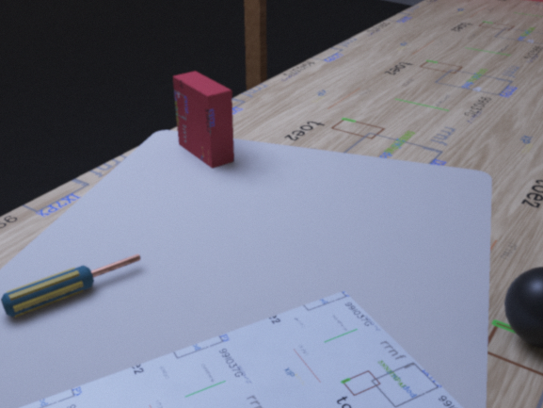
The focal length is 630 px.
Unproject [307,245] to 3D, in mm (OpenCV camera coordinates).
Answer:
(31, 36, 553)

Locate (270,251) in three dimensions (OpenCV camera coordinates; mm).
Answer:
(-1, 41, 546)

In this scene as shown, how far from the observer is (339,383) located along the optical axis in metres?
0.416

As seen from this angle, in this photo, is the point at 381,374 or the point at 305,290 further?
the point at 305,290

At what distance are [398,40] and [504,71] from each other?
20.5 centimetres

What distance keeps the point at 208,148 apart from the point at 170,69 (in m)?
2.259

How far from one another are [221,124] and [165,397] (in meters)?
0.329

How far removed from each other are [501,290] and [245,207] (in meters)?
0.243

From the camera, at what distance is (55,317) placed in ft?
1.551

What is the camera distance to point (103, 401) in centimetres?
40.2

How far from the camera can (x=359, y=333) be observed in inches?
17.99

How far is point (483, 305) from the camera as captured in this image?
0.483 metres

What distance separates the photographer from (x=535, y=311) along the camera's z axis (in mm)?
416

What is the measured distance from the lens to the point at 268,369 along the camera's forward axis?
42.6 centimetres

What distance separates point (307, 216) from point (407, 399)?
229 mm

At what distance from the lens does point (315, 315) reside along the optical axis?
0.474 metres

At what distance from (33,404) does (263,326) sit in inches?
6.44

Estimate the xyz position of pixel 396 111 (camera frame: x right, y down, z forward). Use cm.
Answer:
(16.1, -11.9, 81.4)

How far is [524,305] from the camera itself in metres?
0.422
